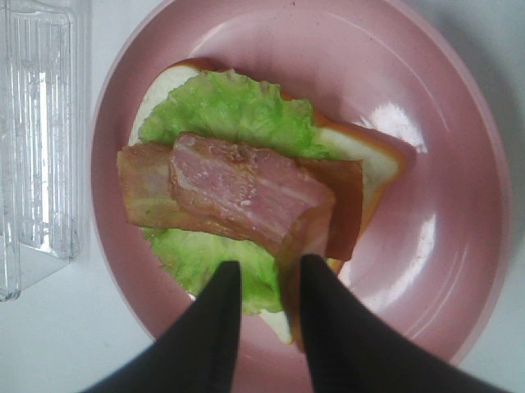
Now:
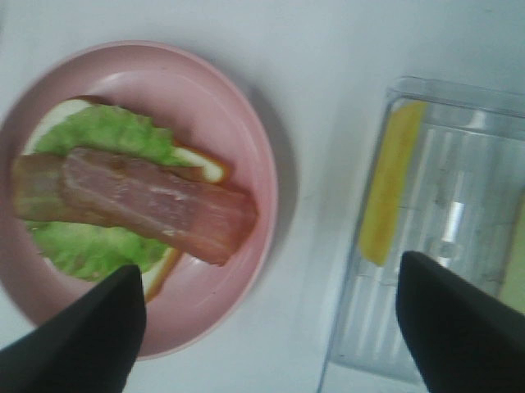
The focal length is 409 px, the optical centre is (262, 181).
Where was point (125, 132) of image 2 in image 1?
[245, 109]
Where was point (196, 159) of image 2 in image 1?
[352, 145]
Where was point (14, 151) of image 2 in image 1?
[120, 139]
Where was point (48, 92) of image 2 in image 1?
[147, 58]
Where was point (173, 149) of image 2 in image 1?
[315, 132]
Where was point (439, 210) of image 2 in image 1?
out of view
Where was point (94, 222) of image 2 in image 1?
[216, 232]
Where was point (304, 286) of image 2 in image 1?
out of view
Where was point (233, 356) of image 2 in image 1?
out of view
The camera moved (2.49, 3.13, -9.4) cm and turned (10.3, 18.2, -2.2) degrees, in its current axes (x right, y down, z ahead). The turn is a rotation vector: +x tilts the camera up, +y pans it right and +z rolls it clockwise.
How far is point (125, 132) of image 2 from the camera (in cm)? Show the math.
In image 1: (245, 109)
Lens distortion: small
With the camera's turn undone = (245, 109) rotated by (-10.3, -18.2, 2.2) degrees = (111, 178)
Disparity in y = 178 - 132 = 46 px
Pixels from centre = 178 - 181 = -3 px
Depth = (focal length × move down - pixels from centre × move ahead) / disparity = (409 × 3.13 - (-3) × (-9.4)) / 46 = (1280.17 - 28.2) / 46 = 1251.97 / 46 = 27.2 cm
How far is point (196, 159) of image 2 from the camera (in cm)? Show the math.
In image 1: (352, 145)
Lens distortion: small
With the camera's turn undone = (352, 145) rotated by (-10.3, -18.2, 2.2) degrees = (220, 220)
Disparity in y = 220 - 159 = 61 px
Pixels from centre = 220 - 181 = 39 px
Depth = (focal length × move down - pixels from centre × move ahead) / disparity = (409 × 3.13 - 39 × (-9.4)) / 61 = (1280.17 - (-366.6)) / 61 = 1646.77 / 61 = 27.0 cm
